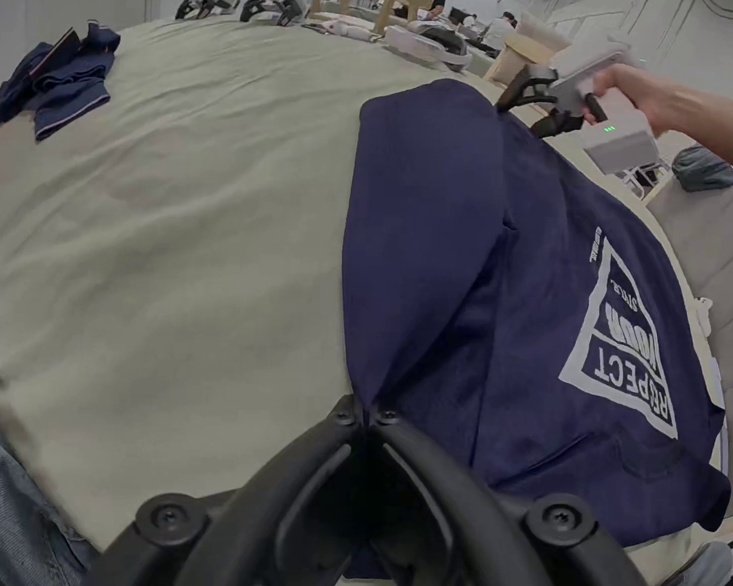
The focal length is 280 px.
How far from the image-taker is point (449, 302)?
5.35 inches

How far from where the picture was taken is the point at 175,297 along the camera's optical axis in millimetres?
114

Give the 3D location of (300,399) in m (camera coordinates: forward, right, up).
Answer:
(0.111, -0.027, -0.045)

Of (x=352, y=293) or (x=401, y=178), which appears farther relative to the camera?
(x=401, y=178)

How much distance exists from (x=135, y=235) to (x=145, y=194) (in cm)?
3.3

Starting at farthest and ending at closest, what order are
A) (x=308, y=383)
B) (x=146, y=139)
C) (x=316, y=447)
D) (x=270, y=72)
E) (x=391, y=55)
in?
(x=391, y=55) → (x=270, y=72) → (x=146, y=139) → (x=308, y=383) → (x=316, y=447)

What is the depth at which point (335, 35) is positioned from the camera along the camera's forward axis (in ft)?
1.634

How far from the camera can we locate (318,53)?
345 millimetres

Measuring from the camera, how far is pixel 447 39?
53.9cm

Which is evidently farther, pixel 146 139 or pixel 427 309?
pixel 146 139

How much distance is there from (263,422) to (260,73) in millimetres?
345

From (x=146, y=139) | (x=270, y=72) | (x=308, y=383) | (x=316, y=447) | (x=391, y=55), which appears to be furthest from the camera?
(x=391, y=55)

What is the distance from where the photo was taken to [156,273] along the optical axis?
0.379ft

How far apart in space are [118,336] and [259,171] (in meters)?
0.126

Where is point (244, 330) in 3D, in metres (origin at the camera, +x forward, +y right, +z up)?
(0.117, -0.053, -0.017)

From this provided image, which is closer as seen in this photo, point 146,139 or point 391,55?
point 146,139

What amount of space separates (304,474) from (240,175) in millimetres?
164

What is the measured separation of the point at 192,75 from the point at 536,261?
0.395 metres

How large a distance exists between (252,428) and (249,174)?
0.144 meters

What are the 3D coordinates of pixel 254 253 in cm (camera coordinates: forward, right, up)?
(13.7, -5.7, 2.0)

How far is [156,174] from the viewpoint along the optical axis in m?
0.138

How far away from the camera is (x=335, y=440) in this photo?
8.1 centimetres

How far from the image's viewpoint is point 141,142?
0.486ft
